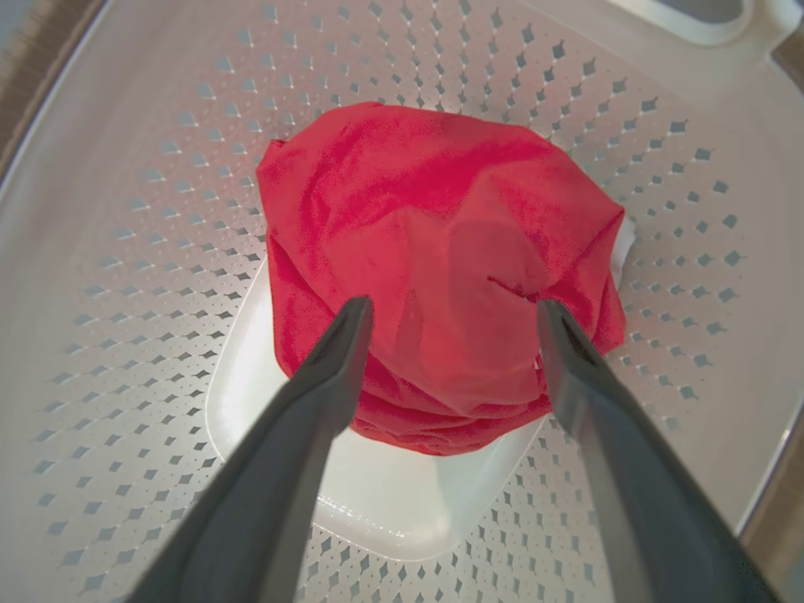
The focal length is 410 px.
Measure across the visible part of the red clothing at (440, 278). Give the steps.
Physical size: about 16.4 cm
Edge pixels: (270, 280), (611, 277)
Size in the image = sqrt((611 - 270)^2 + (280 - 277)^2) = 341 px
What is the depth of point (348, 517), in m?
0.256
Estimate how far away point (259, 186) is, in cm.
20.3
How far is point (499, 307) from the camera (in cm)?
16.2
